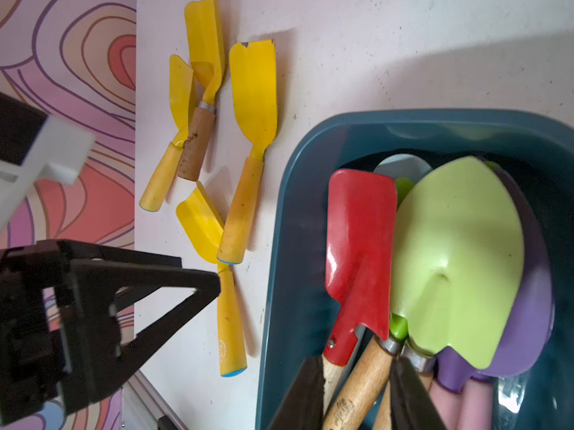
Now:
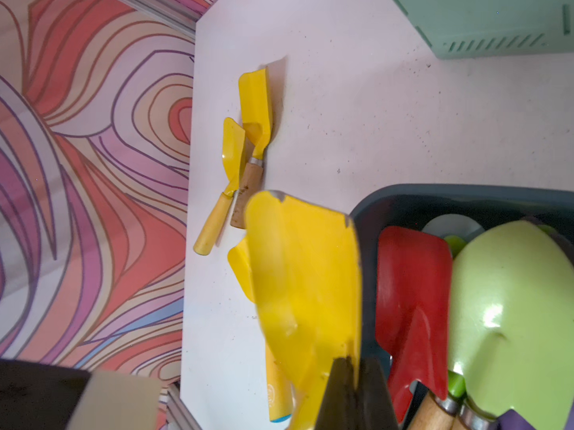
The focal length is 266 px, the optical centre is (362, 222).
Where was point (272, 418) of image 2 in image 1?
[224, 373]
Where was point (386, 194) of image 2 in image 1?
[333, 125]
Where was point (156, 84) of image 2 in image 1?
[89, 13]
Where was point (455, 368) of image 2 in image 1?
[399, 311]
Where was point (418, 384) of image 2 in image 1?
[365, 329]
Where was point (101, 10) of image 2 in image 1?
out of view
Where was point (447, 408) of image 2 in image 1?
[389, 349]
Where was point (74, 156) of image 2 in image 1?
out of view
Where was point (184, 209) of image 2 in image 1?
[130, 163]
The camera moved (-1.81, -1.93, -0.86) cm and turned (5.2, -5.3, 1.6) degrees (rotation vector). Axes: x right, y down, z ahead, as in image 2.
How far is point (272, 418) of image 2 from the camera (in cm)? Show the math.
Match in image 1: (224, 373)
Lens distortion: small, but non-square pixels can throw off triangulation
Estimated depth ≈ 27.6 cm
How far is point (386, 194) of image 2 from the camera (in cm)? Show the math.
Match in image 1: (333, 125)
Lens distortion: small, but non-square pixels can throw off triangulation
Estimated depth ≈ 15.4 cm
